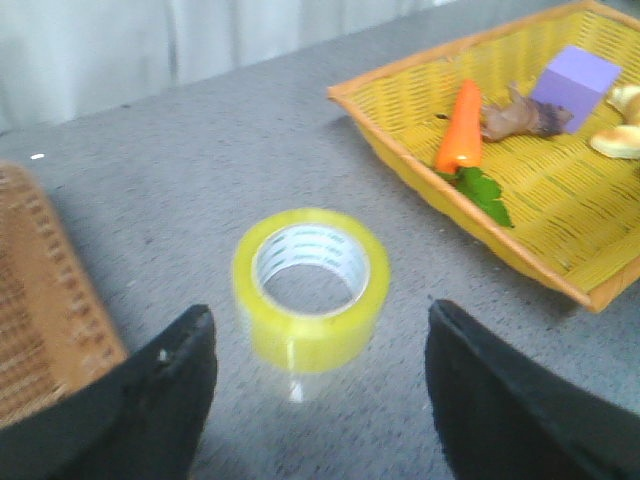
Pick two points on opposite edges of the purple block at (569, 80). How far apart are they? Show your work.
True size ≈ 6.2 cm
Edges: (548, 65), (597, 102)
Apparent size = sqrt((597 - 548)^2 + (102 - 65)^2) = 61 px
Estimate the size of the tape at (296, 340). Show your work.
True size ≈ 12.2 cm
Edges: (311, 208), (311, 371)
Apparent size = 371 - 208 = 163 px
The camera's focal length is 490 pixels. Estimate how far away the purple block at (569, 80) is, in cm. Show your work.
Depth = focal length * true size / apparent size = 490 * 6.2 / 61 = 49.8 cm
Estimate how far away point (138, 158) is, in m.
0.474
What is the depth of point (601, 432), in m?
0.062
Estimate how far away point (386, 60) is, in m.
0.628
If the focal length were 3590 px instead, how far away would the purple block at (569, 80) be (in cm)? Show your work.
Depth = focal length * true size / apparent size = 3590 * 6.2 / 61 = 364.9 cm
